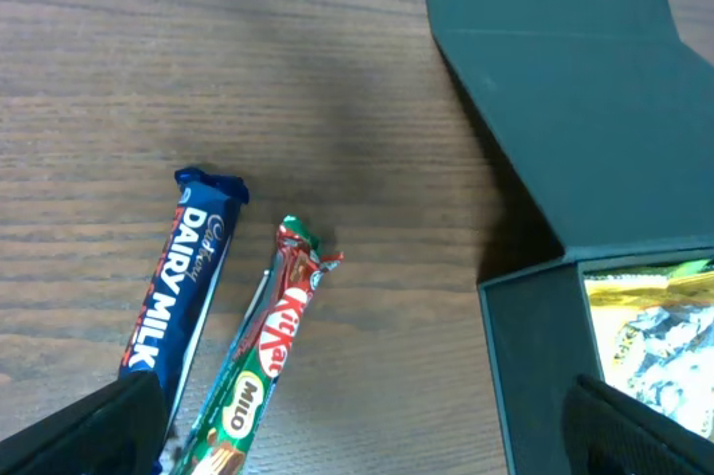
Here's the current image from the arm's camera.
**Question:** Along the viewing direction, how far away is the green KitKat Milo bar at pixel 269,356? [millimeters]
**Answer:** 193

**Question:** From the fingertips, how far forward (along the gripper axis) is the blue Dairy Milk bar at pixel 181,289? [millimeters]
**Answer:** 95

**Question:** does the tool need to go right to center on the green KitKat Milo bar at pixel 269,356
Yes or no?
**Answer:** no

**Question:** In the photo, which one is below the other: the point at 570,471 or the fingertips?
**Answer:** the point at 570,471

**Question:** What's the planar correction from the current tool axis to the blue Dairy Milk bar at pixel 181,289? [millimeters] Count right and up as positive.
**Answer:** (-79, -33)

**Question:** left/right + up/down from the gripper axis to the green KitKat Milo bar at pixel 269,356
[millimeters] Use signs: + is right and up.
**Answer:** (-39, -58)

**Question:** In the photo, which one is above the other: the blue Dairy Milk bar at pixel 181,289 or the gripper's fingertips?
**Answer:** the blue Dairy Milk bar at pixel 181,289

